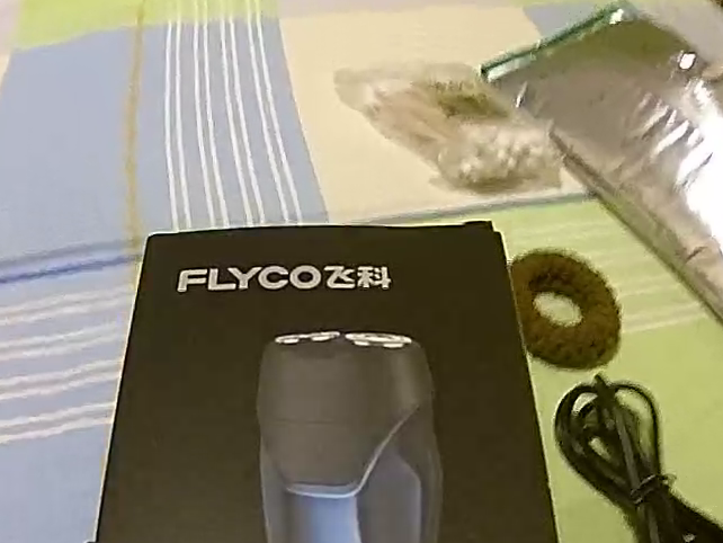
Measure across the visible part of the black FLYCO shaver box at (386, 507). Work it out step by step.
Actual size ≈ 7.6 cm
Edge pixels: (103, 487), (551, 519)
Size in pixels = √((551 - 103)² + (519 - 487)²) = 449 px
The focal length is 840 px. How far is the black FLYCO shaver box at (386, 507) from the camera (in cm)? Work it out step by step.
Depth = focal length · actual size / size in pixels = 840 · 7.6 / 449 = 14.2 cm
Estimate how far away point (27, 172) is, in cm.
34.3
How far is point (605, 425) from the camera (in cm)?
25.6
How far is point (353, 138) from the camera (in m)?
0.365
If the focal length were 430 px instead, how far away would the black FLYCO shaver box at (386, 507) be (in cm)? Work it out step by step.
Depth = focal length · actual size / size in pixels = 430 · 7.6 / 449 = 7.3 cm
